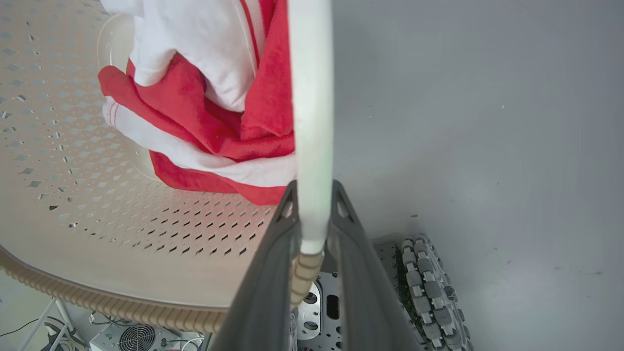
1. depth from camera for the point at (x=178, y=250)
about 0.199 m
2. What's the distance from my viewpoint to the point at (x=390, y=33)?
about 0.357 m
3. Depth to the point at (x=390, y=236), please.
about 0.481 m
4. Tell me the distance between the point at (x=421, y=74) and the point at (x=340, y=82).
about 0.125 m
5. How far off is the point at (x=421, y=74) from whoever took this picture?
about 0.365 m
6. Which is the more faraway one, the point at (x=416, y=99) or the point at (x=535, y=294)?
the point at (x=535, y=294)
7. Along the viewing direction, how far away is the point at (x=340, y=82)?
about 0.398 m
